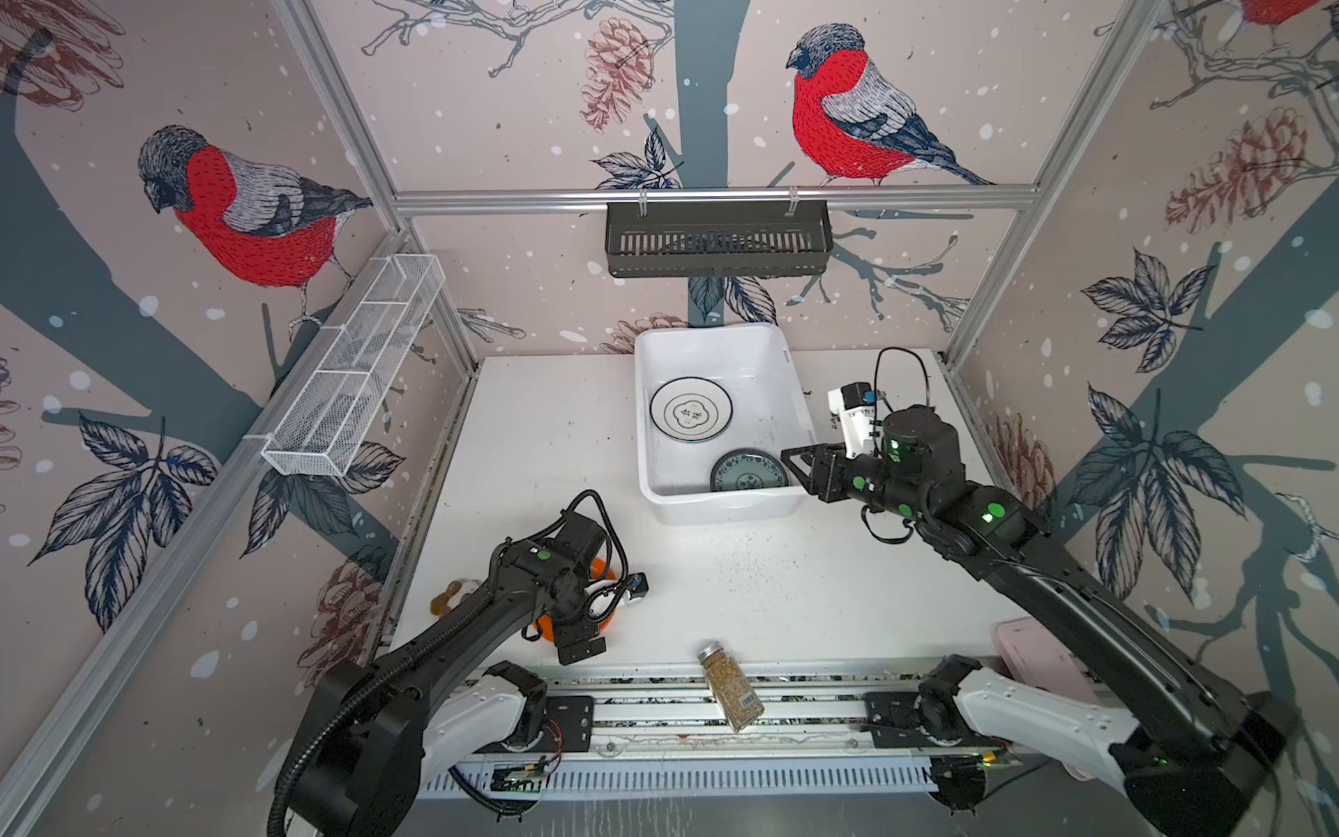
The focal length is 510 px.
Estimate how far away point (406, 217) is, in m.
0.968
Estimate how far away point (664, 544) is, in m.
0.935
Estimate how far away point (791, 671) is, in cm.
81.4
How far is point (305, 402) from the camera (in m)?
0.704
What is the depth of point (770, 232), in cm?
96.0
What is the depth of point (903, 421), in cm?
54.0
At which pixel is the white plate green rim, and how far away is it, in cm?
(685, 409), 111.1 cm
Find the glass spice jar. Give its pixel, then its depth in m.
(741, 706), 0.723 m
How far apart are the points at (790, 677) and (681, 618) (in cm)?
19.5
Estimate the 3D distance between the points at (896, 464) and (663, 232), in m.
0.633
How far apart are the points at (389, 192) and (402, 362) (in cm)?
34.9
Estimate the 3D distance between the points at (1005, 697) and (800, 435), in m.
0.462
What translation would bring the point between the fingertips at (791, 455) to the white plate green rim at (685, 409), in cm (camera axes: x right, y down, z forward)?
-14.9, -6.0, 40.0
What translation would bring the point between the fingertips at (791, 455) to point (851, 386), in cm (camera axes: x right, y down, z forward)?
5.5, -9.4, -8.9
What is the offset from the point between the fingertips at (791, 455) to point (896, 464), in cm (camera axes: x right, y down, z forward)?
7.5, -0.8, -17.4
